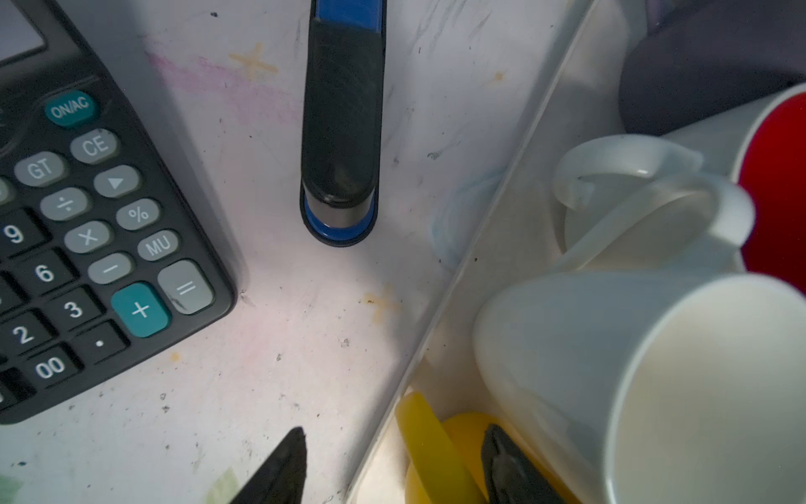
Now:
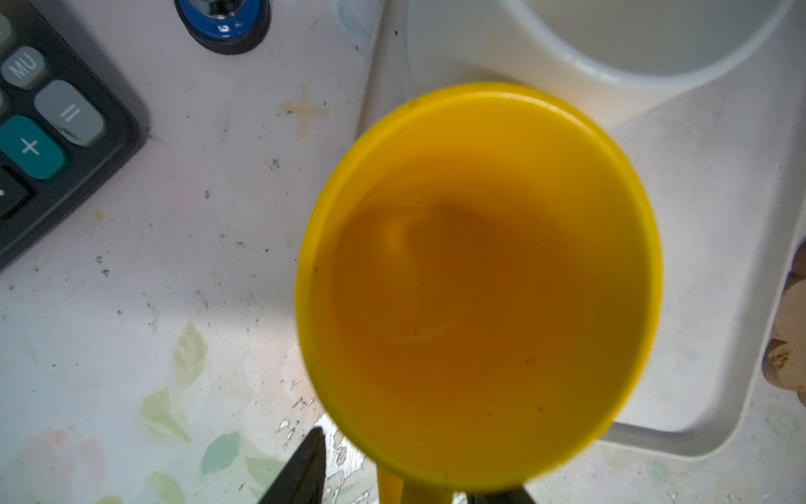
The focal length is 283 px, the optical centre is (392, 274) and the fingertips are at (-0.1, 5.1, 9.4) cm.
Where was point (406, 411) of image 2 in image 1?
out of view
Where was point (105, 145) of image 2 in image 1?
[206, 312]
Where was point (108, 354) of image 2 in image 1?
[145, 483]
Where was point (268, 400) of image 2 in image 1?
out of view
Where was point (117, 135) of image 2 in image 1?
[219, 307]
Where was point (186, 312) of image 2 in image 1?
[229, 457]
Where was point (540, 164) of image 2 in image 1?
out of view
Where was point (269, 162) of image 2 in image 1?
[341, 340]
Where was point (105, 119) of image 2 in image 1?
[214, 294]
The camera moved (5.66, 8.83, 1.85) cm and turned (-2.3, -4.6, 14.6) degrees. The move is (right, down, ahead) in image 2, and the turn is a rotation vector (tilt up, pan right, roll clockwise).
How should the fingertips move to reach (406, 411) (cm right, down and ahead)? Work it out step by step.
In image 1: out of view, so can't triangulate
Depth by eye ≈ 8.0 cm
Right of the camera ≈ 0.4 cm
Down from the camera ≈ 3.6 cm
From the fingertips = (right, down, depth) - fingertips = (0.4, 3.6, 8.0) - (-0.1, 5.1, 9.4) = (0.5, -1.5, -1.4) cm
Between the fingers? no
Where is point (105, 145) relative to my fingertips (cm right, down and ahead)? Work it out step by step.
In image 1: (206, 312)
Lens distortion: small
Without the rotation = (206, 312) rotated by (2.3, 4.6, -14.6) degrees = (251, 340)
Disparity in y = 340 - 145 = 195 px
Pixels from centre = 340 - 274 = 66 px
Depth = (focal length · move down - pixels from centre · move ahead) / disparity = (283 · 8.83 - 66 · 1.85) / 195 = (2498.89 - 122.1) / 195 = 2376.79 / 195 = 12.2 cm
Right of the camera ≈ -12.3 cm
Down from the camera ≈ -5.3 cm
From the fingertips = (right, down, depth) - fingertips = (-12.3, -5.3, 12.2) - (-0.1, 5.1, 9.4) = (-12.2, -10.4, 2.8) cm
Between the fingers? no
